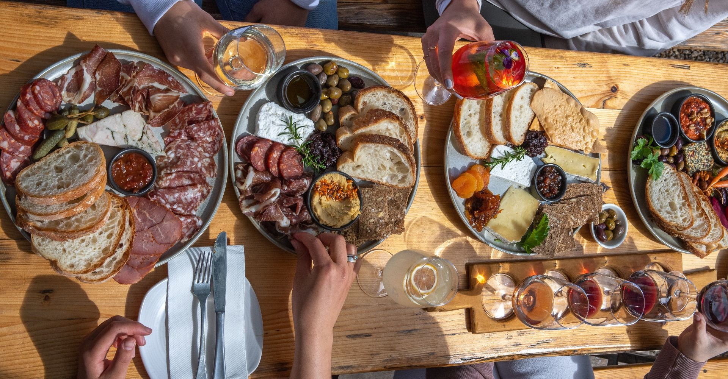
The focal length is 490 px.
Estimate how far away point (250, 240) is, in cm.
77.8
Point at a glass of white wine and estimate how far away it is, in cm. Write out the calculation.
Position in the image: (247, 56)
Edge pixels: (197, 83), (282, 38)
Span in pixels = sqrt((282 - 197)^2 + (83 - 38)^2) = 96 px
Physical span ≈ 13.5 cm
Distance from the camera = focal length * physical span / span in pixels = 490 * 13.5 / 96 = 68.9 cm
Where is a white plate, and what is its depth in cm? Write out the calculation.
Position in the image: (159, 327)
Edge pixels: (139, 322), (261, 329)
Span in pixels = sqrt((261 - 139)^2 + (329 - 322)^2) = 122 px
Physical span ≈ 18.0 cm
Distance from the camera = focal length * physical span / span in pixels = 490 * 18.0 / 122 = 72.3 cm
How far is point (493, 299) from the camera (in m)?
0.850
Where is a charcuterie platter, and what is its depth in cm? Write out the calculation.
Position in the image: (326, 154)
Edge pixels: (234, 128), (418, 180)
Span in pixels = sqrt((418 - 234)^2 + (180 - 128)^2) = 191 px
Physical span ≈ 30.6 cm
Distance from the camera = focal length * physical span / span in pixels = 490 * 30.6 / 191 = 78.5 cm
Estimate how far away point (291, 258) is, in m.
0.794
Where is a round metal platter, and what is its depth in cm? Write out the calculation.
Position in the image: (269, 97)
Edge pixels: (292, 62), (294, 252)
Span in pixels = sqrt((294 - 292)^2 + (252 - 62)^2) = 190 px
Physical span ≈ 30.1 cm
Distance from the camera = focal length * physical span / span in pixels = 490 * 30.1 / 190 = 77.6 cm
